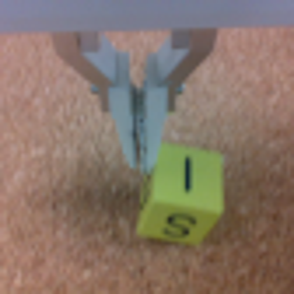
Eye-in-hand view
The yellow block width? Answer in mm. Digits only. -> 35
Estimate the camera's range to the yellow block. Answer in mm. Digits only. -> 167
